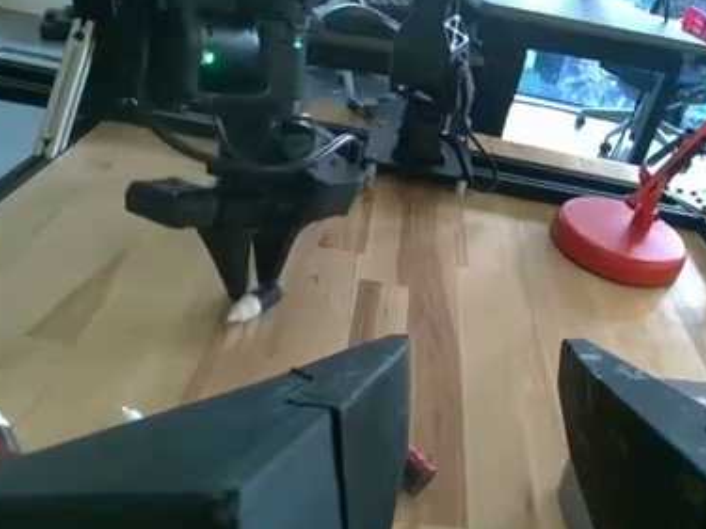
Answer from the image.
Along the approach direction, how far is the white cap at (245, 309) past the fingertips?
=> 32.3 cm.
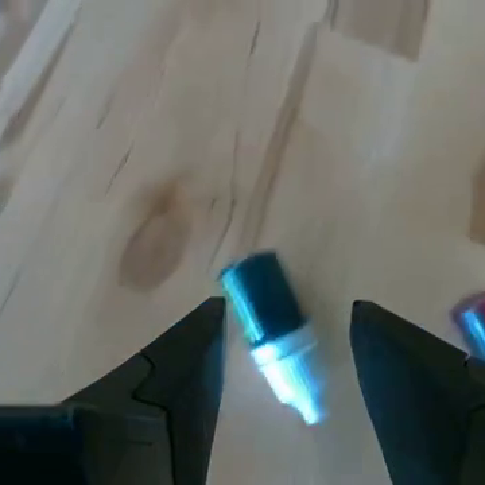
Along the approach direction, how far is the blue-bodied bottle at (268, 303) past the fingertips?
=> 1.5 cm.
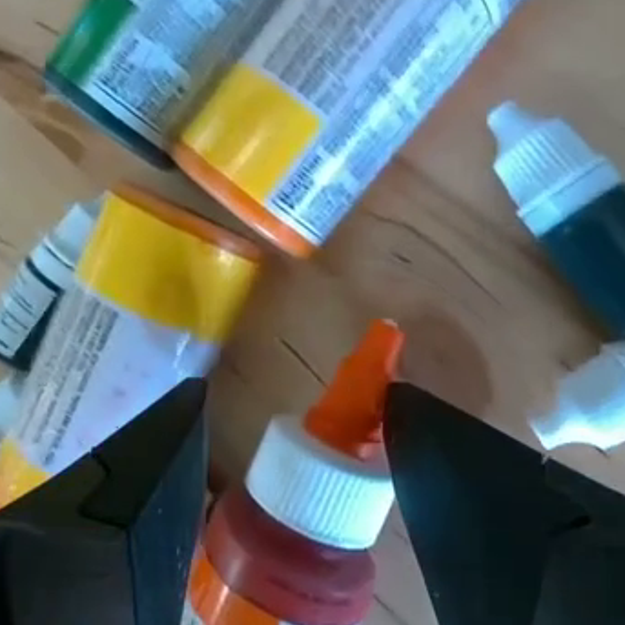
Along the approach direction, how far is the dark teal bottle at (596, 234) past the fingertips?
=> 0.9 cm.
